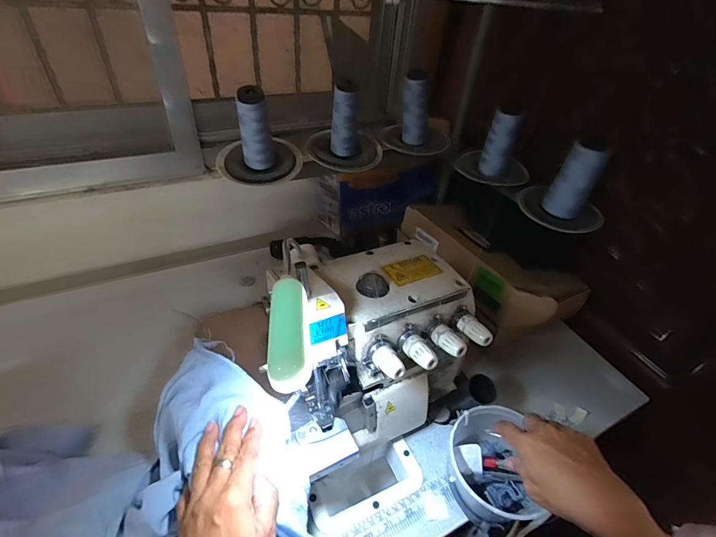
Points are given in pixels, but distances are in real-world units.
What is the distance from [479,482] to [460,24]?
0.746 metres

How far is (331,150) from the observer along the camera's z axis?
579 millimetres

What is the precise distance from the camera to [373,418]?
0.405 m

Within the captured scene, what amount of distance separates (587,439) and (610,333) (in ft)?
0.938

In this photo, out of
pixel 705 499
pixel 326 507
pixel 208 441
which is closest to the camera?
pixel 208 441

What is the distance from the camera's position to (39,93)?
67.1 centimetres

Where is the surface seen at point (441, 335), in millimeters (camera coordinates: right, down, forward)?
(85, 68, 375)

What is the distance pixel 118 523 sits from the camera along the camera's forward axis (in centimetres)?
33.2

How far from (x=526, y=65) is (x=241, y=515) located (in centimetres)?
67.6

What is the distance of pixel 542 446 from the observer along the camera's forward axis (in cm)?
34.3

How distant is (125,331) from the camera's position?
0.674 meters

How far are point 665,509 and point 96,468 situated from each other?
103.7cm

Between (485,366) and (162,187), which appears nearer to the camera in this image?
(485,366)

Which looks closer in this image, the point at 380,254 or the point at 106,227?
the point at 380,254

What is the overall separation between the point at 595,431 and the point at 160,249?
2.587ft

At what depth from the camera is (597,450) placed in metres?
0.338

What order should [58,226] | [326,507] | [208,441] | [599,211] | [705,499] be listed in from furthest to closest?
[705,499] → [58,226] → [599,211] → [326,507] → [208,441]

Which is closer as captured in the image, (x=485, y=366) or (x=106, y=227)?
(x=485, y=366)

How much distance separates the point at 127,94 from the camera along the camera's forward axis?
0.730 meters

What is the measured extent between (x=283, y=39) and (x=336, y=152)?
0.690 metres

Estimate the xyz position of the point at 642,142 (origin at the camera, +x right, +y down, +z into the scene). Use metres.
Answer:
(0.373, -0.165, 0.484)

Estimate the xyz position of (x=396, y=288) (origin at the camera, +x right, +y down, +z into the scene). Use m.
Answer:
(0.041, 0.021, 0.393)

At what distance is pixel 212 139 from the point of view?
2.216 feet
